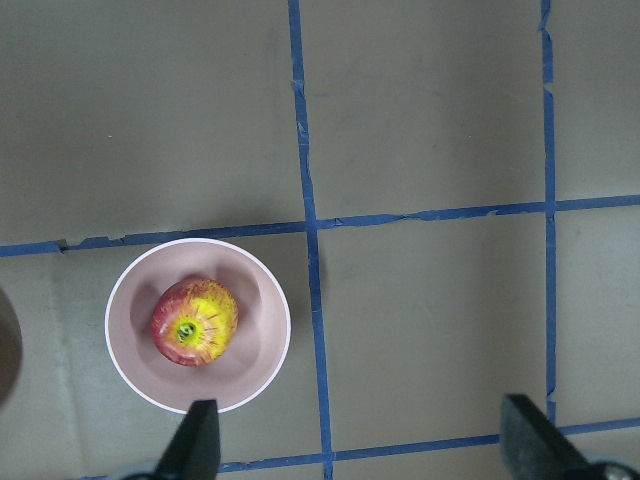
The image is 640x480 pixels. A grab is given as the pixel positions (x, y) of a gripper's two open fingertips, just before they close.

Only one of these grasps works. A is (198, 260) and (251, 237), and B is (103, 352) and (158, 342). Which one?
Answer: B

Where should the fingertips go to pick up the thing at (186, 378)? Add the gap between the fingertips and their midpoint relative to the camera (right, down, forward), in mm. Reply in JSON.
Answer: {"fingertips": [[245, 343], [287, 367]], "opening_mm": 43, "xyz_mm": [-53, 105, 410]}

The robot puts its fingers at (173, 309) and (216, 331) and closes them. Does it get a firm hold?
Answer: No

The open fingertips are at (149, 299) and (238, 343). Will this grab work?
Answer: Yes

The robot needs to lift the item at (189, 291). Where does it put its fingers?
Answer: [[153, 289], [239, 344]]

